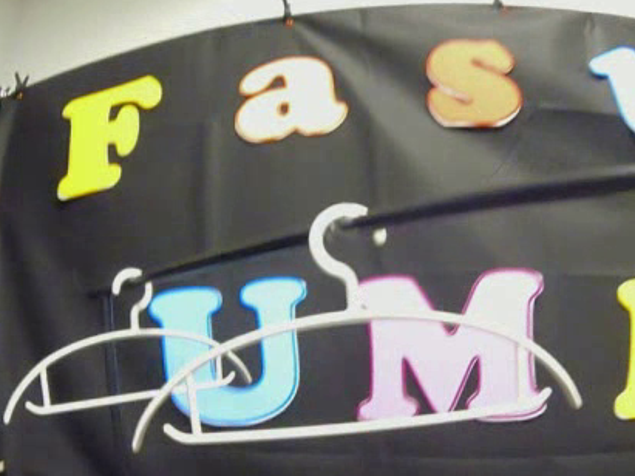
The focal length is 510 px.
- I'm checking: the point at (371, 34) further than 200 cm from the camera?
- No
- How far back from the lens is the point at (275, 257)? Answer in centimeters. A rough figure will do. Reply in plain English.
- The point at (275, 257) sits 94 cm from the camera.
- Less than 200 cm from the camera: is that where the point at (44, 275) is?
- Yes
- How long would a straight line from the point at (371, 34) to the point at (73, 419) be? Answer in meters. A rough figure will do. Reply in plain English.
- Between the point at (371, 34) and the point at (73, 419), the distance is 1.17 m.
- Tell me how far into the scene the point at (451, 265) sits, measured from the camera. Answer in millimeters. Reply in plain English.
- The point at (451, 265) appears at a camera distance of 886 mm.
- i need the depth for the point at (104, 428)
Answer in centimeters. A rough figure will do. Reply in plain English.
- Along the camera's viewing axis, the point at (104, 428) is 93 cm out.
